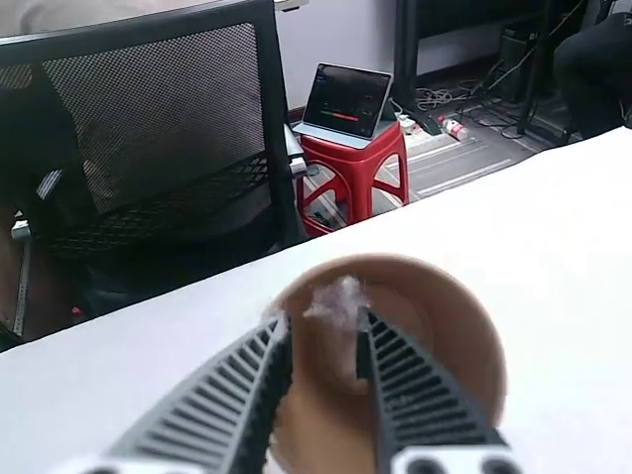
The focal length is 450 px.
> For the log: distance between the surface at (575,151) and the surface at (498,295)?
294 millimeters
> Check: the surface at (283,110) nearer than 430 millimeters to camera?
no
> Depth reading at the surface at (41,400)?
399 millimeters
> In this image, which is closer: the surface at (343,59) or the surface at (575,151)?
the surface at (575,151)
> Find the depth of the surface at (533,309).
421 millimeters
